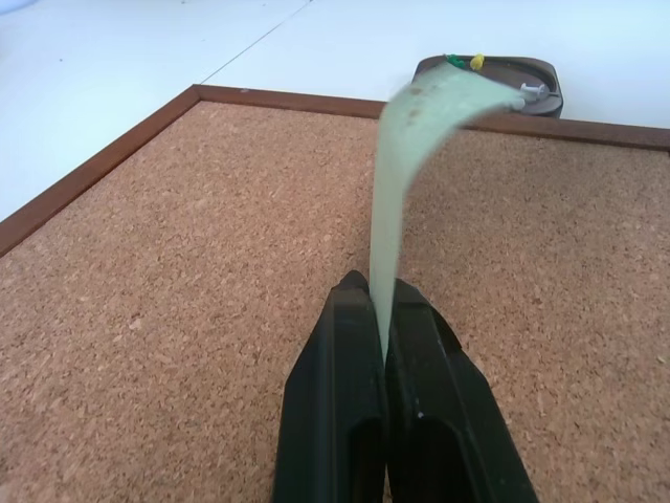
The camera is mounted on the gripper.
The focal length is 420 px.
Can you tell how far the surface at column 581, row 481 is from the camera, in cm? 10 centimetres.
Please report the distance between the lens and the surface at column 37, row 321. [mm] 143 millimetres.
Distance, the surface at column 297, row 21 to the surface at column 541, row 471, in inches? 17 inches.
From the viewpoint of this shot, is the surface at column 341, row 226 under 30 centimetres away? Yep.
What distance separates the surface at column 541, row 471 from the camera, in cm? 10 centimetres.
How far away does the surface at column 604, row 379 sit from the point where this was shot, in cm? 11 centimetres.
